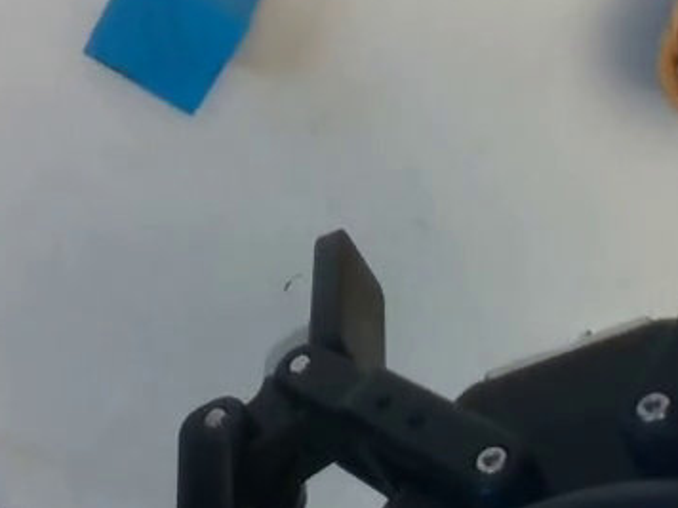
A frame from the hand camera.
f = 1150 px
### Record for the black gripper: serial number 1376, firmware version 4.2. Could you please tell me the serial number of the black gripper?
The serial number of the black gripper is 1376.

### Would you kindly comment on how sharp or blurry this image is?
The image is somewhat soft and blurry, with little fine detail.

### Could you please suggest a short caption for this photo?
Robot gripper over a pale surface

### Looking at this photo, is the surface at [671, 198] farther from the camera than the surface at [8, 444]?
nope

### How far is the blue cube near [174, 12] located from the surface at [578, 162]? (Unit: cm)
19.6 centimeters

### Taking 76 centimeters as the threshold, is the blue cube near [174, 12] beyond it from the camera?
nope

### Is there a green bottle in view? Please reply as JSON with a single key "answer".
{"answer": "no"}

